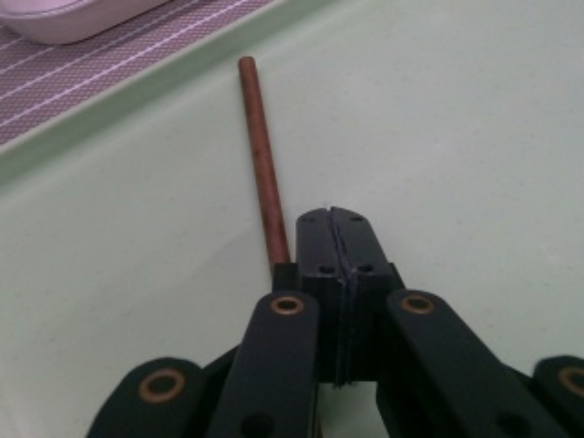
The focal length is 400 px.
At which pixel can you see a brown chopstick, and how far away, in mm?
[260,148], 130 mm

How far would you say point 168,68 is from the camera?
13.7 cm

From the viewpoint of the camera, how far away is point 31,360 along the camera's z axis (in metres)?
0.103

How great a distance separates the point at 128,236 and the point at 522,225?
12.0cm

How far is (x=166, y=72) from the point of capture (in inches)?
5.40

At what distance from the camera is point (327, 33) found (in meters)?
0.156

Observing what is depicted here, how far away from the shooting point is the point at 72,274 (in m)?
0.114

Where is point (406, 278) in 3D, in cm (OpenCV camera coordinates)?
(3.3, 1.7, 11.4)

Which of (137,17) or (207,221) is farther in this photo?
(137,17)

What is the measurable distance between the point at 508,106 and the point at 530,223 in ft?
0.150

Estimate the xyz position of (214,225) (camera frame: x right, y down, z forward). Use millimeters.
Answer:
(-24, 2, 121)

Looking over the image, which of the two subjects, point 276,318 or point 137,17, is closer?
point 276,318

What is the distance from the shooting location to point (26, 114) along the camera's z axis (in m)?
0.141

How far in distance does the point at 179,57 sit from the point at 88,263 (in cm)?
7.6

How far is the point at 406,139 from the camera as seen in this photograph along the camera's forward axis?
5.29 inches

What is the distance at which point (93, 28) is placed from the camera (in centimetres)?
15.5

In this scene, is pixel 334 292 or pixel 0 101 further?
pixel 0 101

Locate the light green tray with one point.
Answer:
(491, 128)

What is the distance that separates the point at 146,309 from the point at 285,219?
0.047 metres
